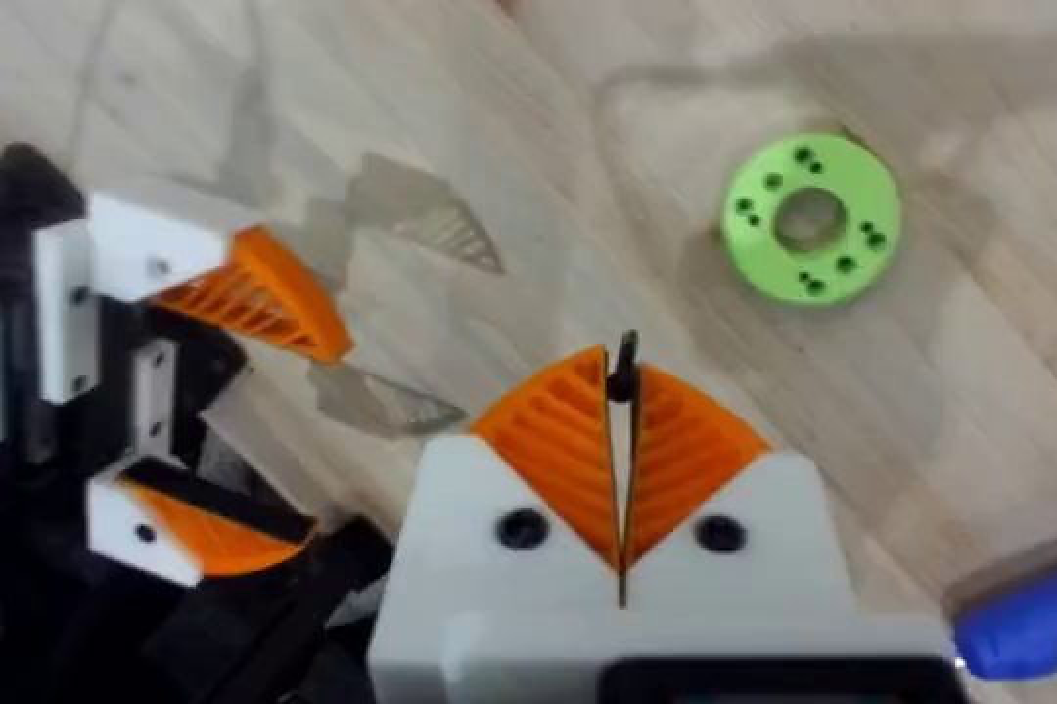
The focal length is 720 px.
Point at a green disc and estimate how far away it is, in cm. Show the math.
Position in the image: (815, 276)
Opposite edges: (723, 219), (899, 219)
Apparent size = 899 - 723 = 176 px
True size ≈ 8.8 cm
Depth = focal length × true size / apparent size = 720 × 8.8 / 176 = 36.0 cm
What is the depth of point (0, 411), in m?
0.280
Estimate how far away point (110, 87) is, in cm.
44.5
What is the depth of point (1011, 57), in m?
0.350
